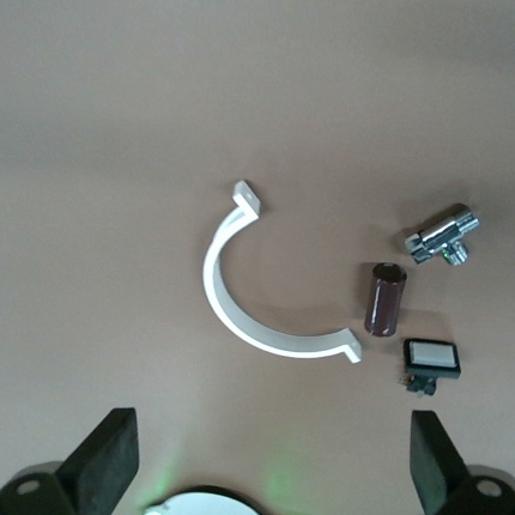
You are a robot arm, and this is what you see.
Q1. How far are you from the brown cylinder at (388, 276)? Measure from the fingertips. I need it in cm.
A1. 24.5

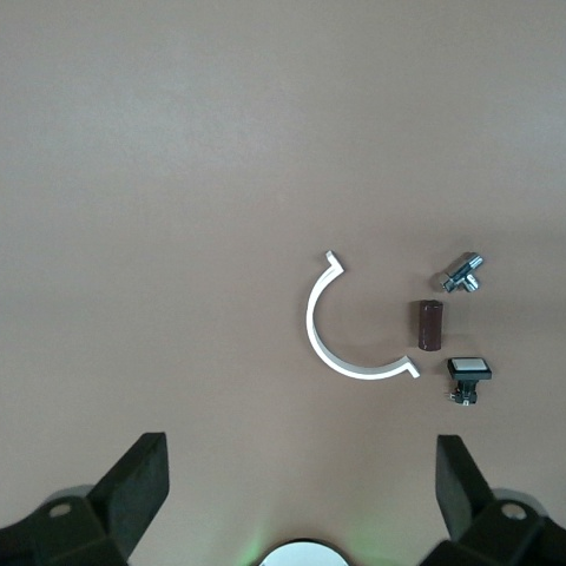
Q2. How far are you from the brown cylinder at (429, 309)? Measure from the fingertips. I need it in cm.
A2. 43.3

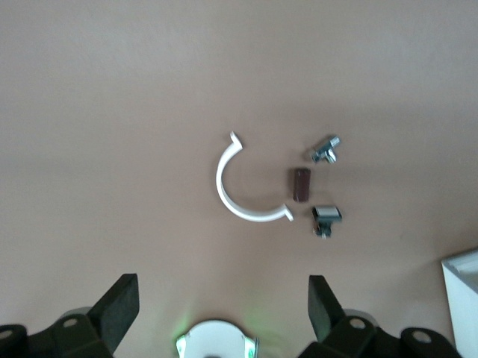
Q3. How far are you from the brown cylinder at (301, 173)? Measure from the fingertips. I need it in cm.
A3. 38.9

